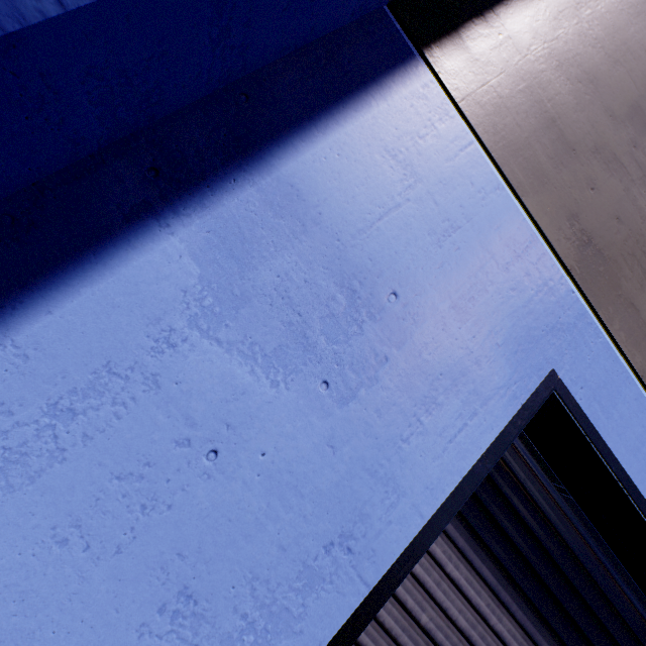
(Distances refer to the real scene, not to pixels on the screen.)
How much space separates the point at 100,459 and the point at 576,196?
258 centimetres

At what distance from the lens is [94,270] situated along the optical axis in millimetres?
1112

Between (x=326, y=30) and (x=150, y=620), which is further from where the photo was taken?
(x=326, y=30)

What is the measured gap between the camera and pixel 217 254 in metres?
1.23

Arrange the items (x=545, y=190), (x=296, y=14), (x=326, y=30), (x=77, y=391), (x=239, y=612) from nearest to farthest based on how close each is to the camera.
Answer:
(x=77, y=391) → (x=239, y=612) → (x=296, y=14) → (x=326, y=30) → (x=545, y=190)

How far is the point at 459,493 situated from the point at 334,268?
113cm

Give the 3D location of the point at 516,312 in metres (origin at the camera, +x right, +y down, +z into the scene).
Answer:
(0.97, -0.05, 1.62)

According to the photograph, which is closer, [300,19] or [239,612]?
[239,612]

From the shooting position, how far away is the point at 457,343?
151 cm

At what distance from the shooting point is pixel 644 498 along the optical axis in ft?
5.74

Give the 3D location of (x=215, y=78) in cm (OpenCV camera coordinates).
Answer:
(-41, -94, 123)

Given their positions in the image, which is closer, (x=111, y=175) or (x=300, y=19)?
(x=111, y=175)

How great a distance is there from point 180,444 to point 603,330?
2.20 m

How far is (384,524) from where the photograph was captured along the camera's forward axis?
1.33 m

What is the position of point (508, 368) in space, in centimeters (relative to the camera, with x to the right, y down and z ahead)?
(90, 22, 158)

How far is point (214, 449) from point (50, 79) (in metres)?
1.19

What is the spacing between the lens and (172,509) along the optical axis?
1.11m

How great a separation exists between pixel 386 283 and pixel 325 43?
1111 mm

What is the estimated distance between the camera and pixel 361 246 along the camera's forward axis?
141 centimetres

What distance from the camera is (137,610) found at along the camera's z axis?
106cm

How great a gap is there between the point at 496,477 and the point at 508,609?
0.72 metres

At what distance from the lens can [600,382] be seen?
174 centimetres

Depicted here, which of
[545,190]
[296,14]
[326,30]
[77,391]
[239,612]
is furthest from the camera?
[545,190]
